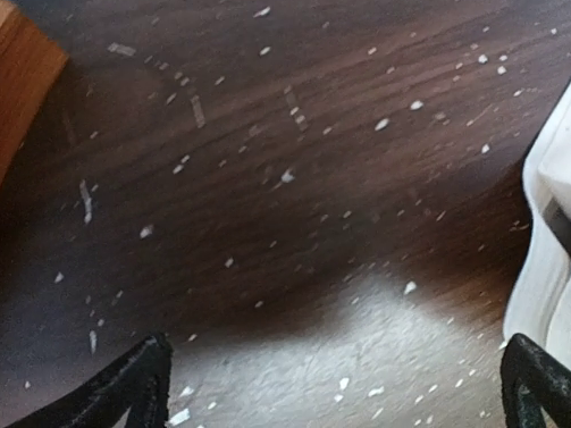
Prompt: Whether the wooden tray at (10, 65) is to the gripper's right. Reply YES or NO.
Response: NO.

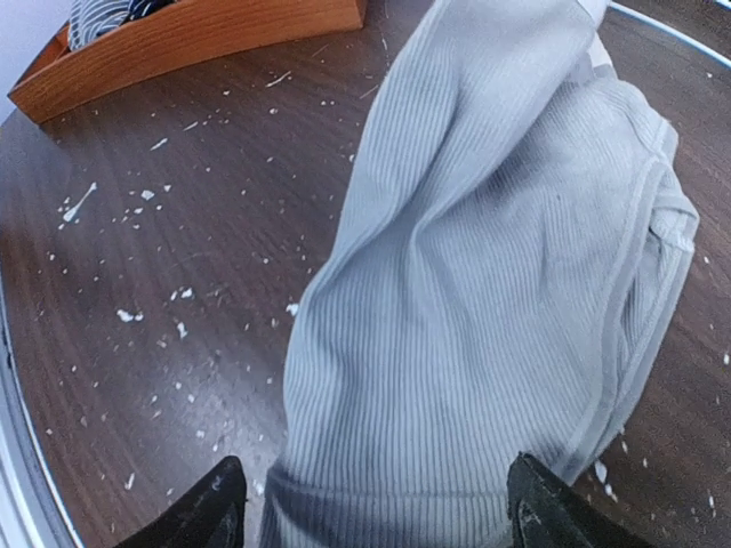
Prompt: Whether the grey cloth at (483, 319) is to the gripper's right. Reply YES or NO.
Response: YES.

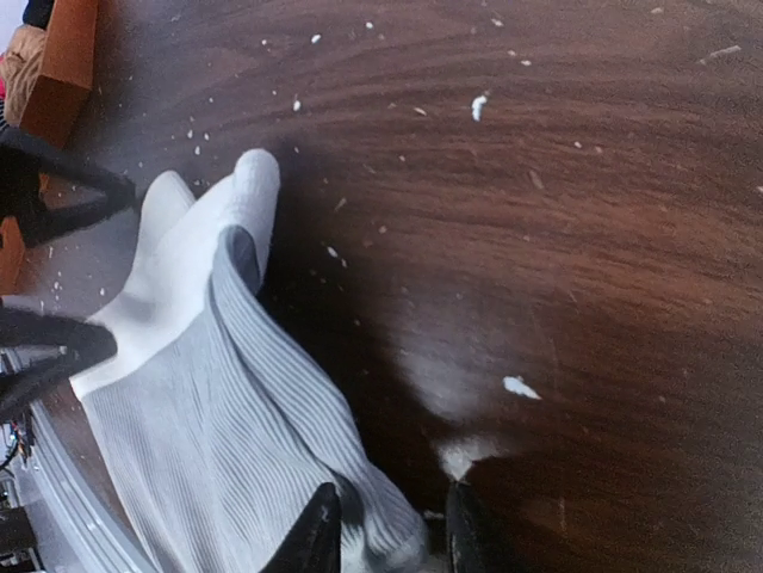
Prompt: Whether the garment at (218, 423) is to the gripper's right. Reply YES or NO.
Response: NO.

